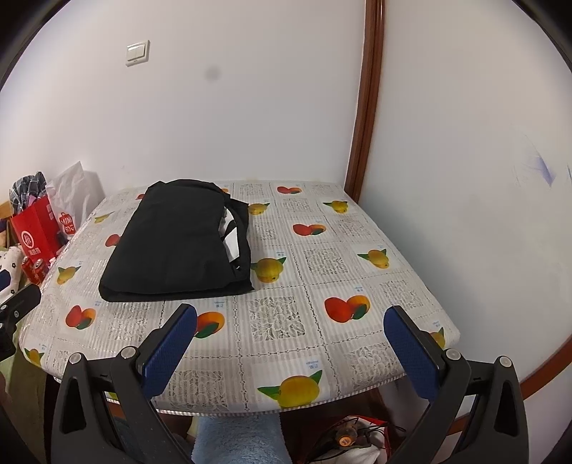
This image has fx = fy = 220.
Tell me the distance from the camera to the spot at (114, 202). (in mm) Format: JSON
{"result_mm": 607}
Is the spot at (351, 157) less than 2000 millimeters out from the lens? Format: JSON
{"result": true}
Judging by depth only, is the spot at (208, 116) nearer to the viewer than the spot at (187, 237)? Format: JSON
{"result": false}
